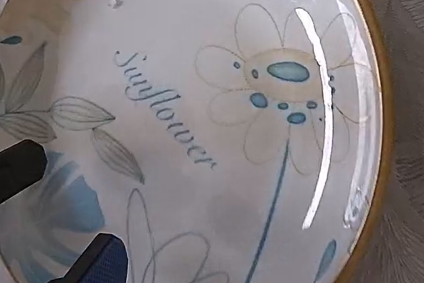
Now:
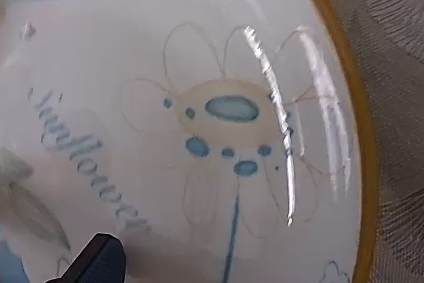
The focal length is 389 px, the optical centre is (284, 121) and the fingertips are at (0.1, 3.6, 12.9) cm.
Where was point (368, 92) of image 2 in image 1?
[395, 64]
